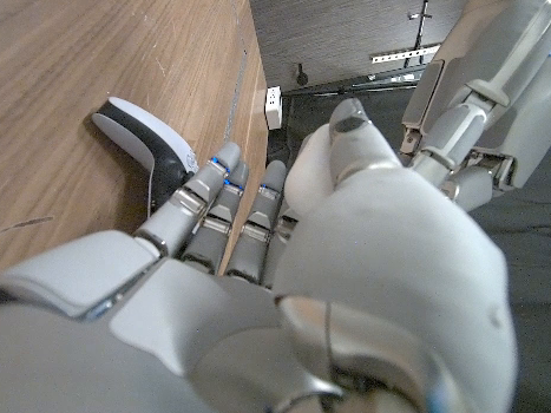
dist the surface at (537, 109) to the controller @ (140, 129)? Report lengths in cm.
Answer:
It's about 26cm.
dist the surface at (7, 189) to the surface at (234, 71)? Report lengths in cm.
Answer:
It's about 53cm.
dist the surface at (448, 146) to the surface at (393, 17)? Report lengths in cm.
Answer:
It's about 211cm.
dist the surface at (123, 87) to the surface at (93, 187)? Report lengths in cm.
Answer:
It's about 9cm.
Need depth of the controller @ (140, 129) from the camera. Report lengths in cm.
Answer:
Roughly 20cm from the viewpoint.
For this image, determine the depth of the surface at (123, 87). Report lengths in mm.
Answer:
It's about 232mm away.
